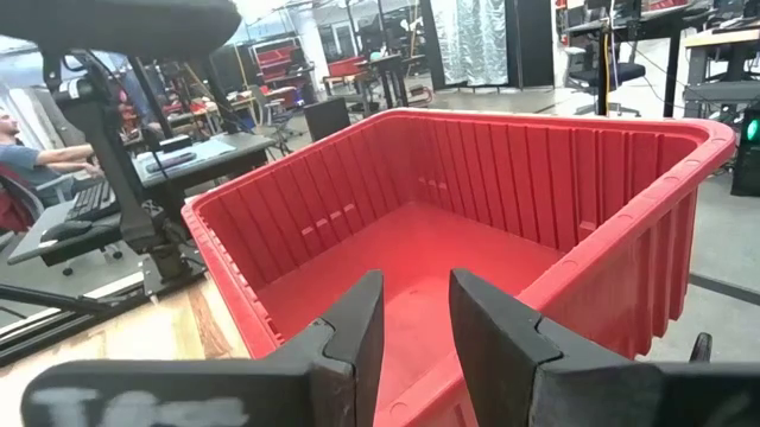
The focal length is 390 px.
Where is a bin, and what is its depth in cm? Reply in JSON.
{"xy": [474, 225], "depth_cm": 68.7}
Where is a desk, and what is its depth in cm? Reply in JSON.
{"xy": [50, 228], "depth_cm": 106.5}
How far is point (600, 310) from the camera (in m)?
0.30
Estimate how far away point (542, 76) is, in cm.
532.9
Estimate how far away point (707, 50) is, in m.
2.28
